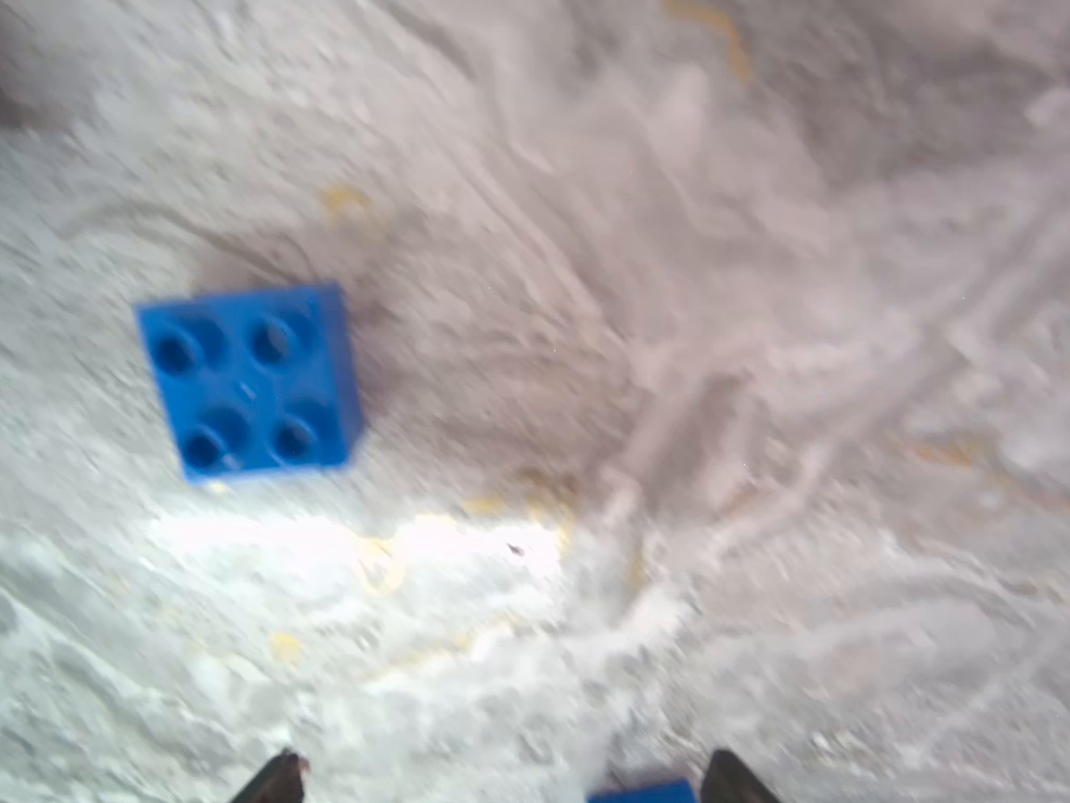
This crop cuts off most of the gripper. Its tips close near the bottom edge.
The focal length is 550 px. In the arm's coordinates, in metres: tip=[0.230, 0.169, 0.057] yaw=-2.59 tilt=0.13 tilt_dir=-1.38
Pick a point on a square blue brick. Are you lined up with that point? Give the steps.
Square blue brick: at (247, 355)
Where the gripper would land: (488, 616)
Error right in the picture ≈ -0.043 m
Error up in the picture ≈ 0.066 m
Picture right, in the arm's axes = (cos(yaw), sin(yaw)) = (cos(-2.59), sin(-2.59)) = (-0.852, -0.524)
Picture up, in the arm's axes = (-sin(yaw), cos(yaw)) = (0.524, -0.852)
Move = error right × picture right + error up × picture up = -0.043 × (-0.852, -0.524) + 0.066 × (0.524, -0.852) = (0.071, -0.034) m
Goal = tip + move = (0.230, 0.169) + (0.071, -0.034) = (0.301, 0.135) m
Length of the move = √(0.071² + (-0.034)²) = 0.079 m
Lined up (within 0.02 m)? 0.079 ≥ 0.02, so no
